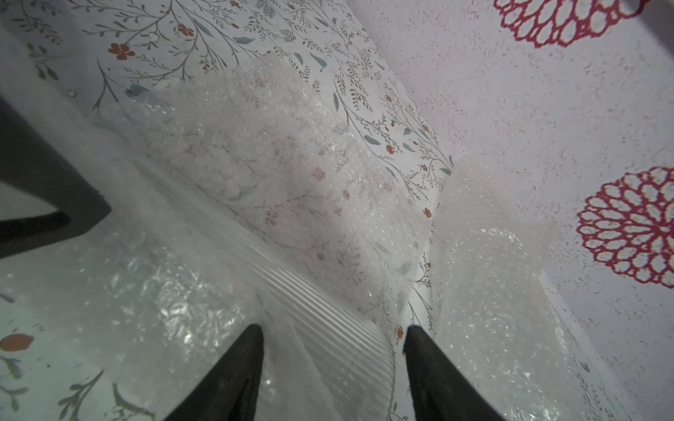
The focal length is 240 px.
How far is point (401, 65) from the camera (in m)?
0.523
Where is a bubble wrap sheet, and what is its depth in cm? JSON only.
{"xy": [244, 133], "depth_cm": 24.7}
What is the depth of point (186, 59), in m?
0.251
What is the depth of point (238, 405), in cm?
7.7
